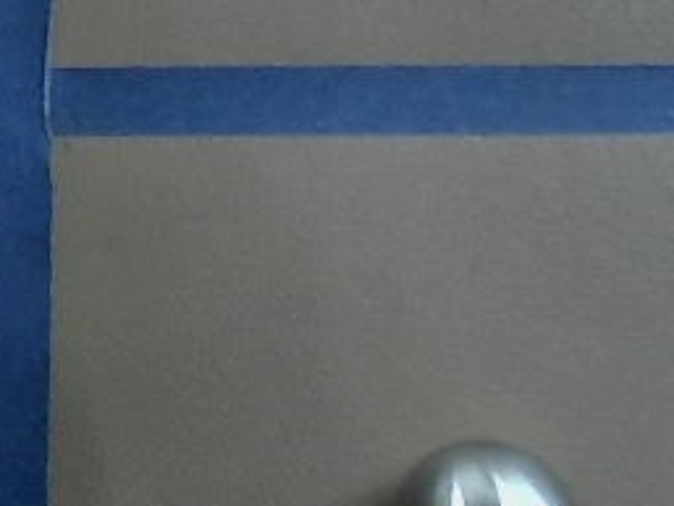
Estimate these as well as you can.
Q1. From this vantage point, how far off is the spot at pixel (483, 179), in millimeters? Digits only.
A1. 169

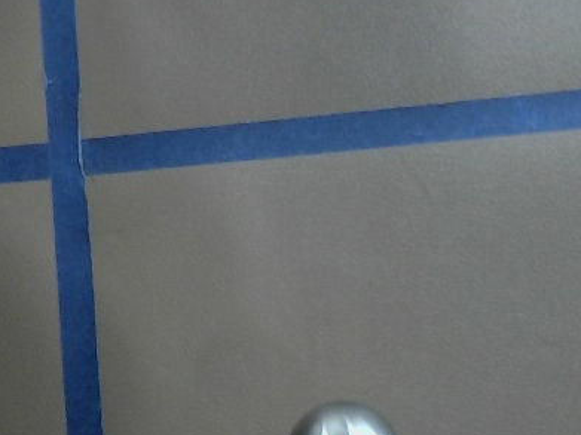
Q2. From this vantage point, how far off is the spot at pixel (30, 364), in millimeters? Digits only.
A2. 180

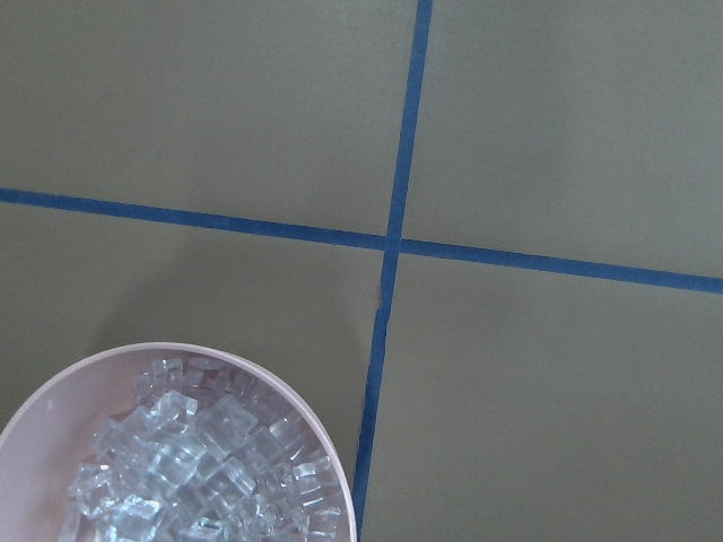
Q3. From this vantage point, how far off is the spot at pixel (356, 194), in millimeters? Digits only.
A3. 363

